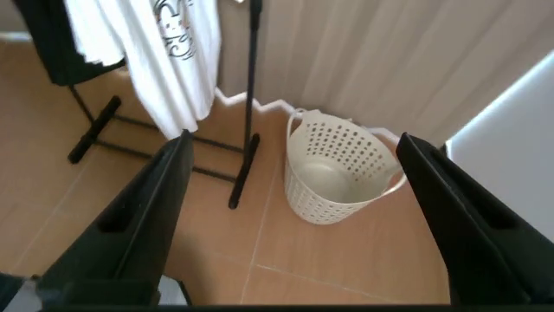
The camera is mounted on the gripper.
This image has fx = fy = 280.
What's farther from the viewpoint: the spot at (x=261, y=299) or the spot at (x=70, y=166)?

Out of the spot at (x=261, y=299) and the spot at (x=70, y=166), the one further from the camera is the spot at (x=70, y=166).

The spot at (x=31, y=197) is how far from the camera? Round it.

Measured from the camera, the spot at (x=31, y=197) is 107 centimetres away.

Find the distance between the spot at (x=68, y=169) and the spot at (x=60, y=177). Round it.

distance from the spot at (x=68, y=169) to the spot at (x=60, y=177) is roughly 4 centimetres

